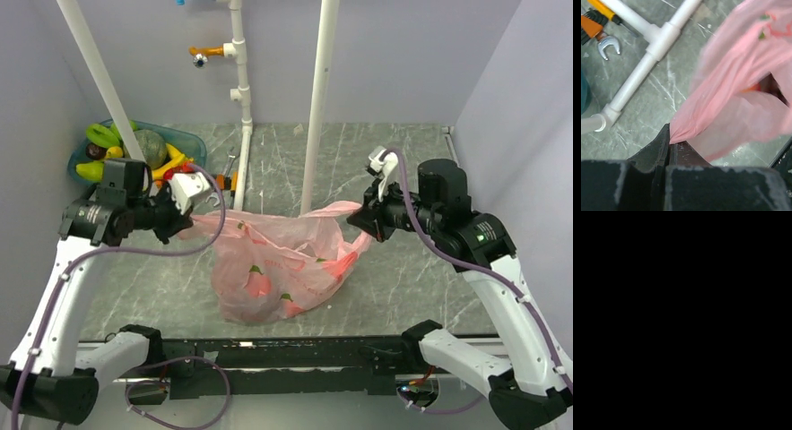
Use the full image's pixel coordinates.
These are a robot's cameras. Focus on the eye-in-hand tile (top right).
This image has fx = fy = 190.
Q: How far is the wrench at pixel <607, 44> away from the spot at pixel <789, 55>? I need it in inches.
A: 13.7 inches
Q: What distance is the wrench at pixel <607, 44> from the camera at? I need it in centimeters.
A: 37.7 centimeters
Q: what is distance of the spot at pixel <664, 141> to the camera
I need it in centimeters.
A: 10.4 centimeters
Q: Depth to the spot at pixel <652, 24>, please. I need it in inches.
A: 13.9 inches
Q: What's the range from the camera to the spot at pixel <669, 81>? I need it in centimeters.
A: 37.9 centimeters
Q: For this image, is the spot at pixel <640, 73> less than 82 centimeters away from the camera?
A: Yes
